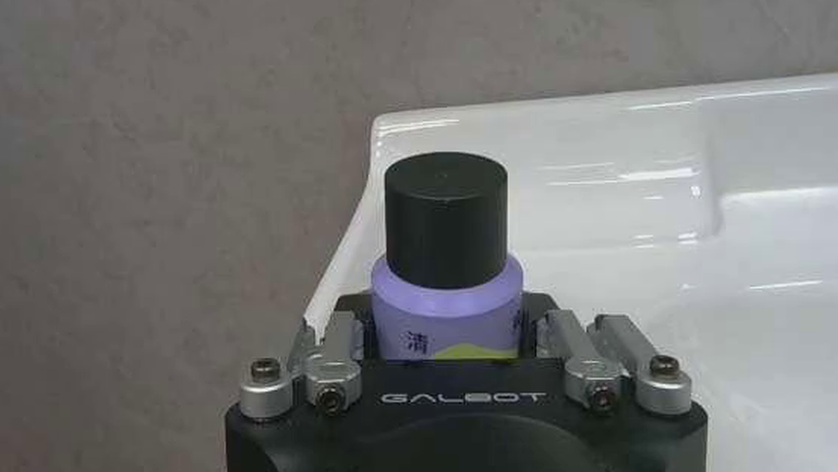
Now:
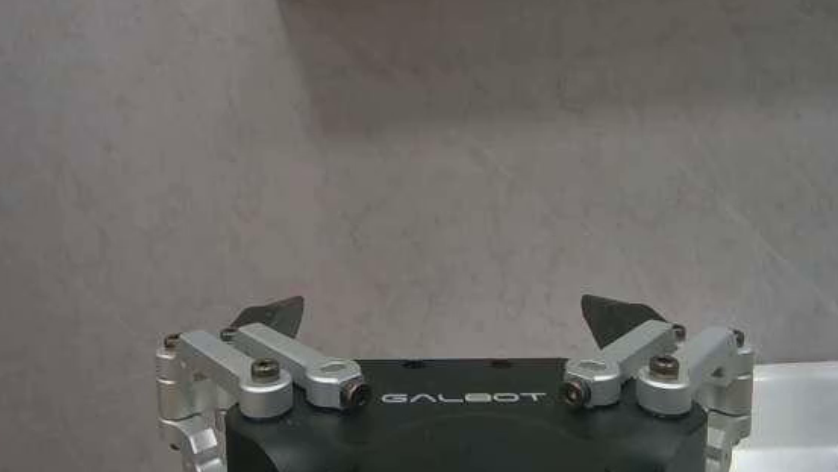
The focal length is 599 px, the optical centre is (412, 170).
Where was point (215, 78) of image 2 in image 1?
out of view
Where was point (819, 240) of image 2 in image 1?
out of view
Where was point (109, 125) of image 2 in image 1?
out of view
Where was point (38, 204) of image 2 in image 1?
out of view
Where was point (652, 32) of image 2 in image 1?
out of view
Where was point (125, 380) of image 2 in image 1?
[43, 130]
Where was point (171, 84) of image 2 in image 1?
out of view
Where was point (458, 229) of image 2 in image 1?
out of view
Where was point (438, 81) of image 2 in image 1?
out of view
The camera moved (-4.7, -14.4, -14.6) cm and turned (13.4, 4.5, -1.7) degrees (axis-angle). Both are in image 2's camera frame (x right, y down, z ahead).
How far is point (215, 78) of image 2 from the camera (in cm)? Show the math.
Match in image 1: out of view, so can't triangulate
Estimated depth: about 53.7 cm
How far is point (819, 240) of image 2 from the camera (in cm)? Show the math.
Match in image 1: out of view, so can't triangulate
Estimated depth: about 52.2 cm
